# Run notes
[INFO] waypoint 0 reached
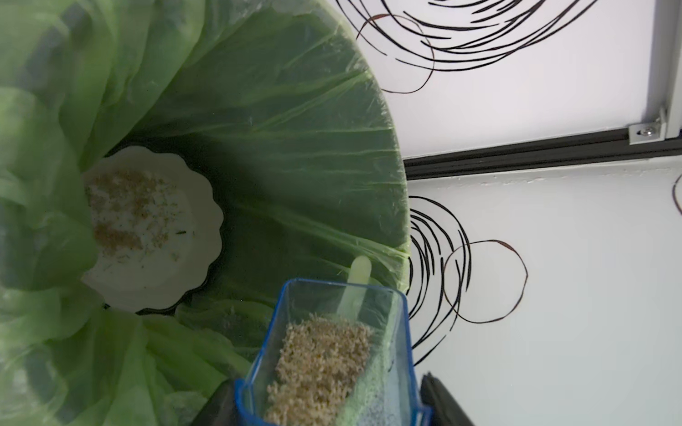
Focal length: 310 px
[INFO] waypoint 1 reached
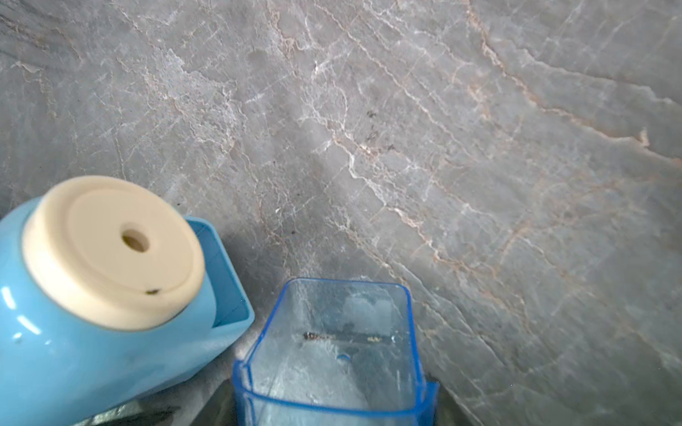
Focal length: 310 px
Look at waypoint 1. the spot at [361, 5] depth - 0.178 m
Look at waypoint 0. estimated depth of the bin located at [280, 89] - 0.192 m
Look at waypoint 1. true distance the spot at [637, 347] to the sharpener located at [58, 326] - 0.177 m
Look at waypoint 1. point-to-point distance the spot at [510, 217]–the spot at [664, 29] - 0.099 m
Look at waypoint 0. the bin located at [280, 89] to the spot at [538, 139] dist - 0.448 m
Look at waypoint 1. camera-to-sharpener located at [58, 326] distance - 0.069 m
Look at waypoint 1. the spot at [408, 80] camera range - 0.159 m
